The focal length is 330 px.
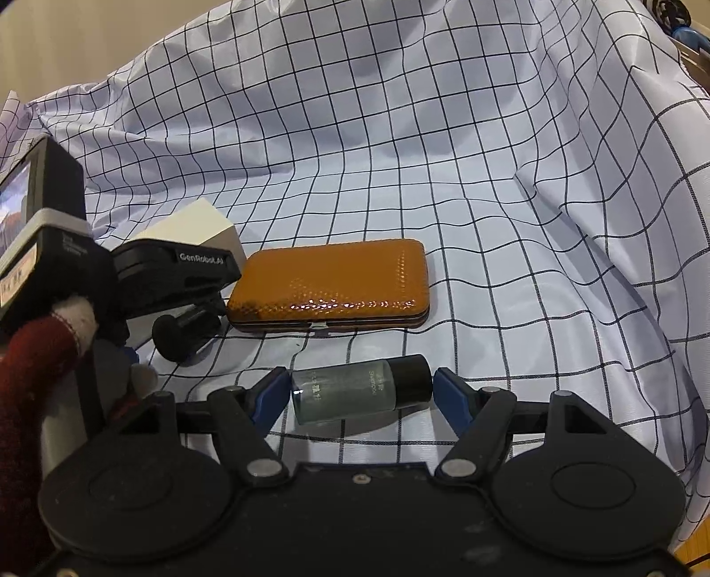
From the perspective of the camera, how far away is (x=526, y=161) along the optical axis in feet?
0.981

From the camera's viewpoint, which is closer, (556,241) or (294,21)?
(556,241)

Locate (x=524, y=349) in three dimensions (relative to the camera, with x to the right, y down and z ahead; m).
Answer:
(0.100, 0.035, 0.189)

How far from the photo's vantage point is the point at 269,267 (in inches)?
10.03

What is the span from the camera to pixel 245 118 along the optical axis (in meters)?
0.371

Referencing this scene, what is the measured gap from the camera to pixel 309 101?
352mm

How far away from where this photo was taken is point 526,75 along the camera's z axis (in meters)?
0.293

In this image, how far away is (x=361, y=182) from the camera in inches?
14.29

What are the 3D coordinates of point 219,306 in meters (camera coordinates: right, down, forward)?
(-0.106, 0.010, 0.227)

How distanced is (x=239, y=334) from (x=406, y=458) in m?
0.149

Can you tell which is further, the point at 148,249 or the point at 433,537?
the point at 148,249

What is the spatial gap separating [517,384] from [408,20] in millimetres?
388

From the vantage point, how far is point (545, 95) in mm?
271

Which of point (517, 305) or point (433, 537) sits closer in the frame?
point (433, 537)

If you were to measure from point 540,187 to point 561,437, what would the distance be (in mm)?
266

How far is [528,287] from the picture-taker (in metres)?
0.215

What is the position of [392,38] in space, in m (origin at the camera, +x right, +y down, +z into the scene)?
(0.033, -0.299, 0.304)

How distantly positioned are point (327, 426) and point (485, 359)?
0.332ft

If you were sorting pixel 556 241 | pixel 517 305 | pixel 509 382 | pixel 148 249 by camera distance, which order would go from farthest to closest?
pixel 556 241, pixel 517 305, pixel 509 382, pixel 148 249

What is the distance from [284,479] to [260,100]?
0.423 metres

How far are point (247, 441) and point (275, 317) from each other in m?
0.163

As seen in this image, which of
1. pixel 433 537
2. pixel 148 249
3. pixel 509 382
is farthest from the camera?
pixel 509 382

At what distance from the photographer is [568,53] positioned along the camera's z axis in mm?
210
